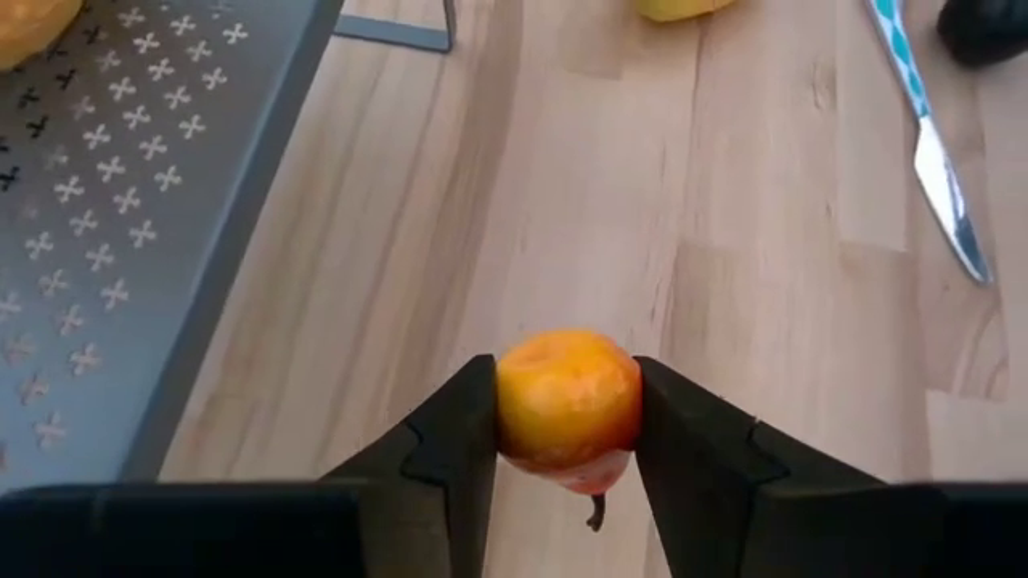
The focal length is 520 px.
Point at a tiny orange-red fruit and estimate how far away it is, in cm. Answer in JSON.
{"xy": [569, 378], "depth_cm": 8.6}
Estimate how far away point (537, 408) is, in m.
0.085
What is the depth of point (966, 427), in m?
0.268
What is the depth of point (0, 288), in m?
0.118
